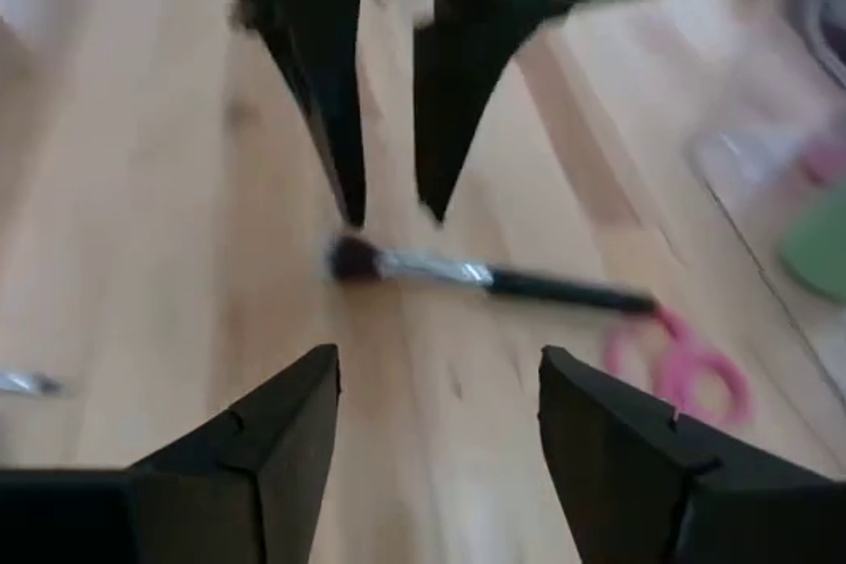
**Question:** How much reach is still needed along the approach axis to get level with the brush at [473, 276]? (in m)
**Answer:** about 0.119 metres

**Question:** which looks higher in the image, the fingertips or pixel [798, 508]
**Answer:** the fingertips

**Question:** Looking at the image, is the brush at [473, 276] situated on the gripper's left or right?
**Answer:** right

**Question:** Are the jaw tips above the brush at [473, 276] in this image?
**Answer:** no

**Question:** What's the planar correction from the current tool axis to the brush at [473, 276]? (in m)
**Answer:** right 0.028 metres / down 0.024 metres

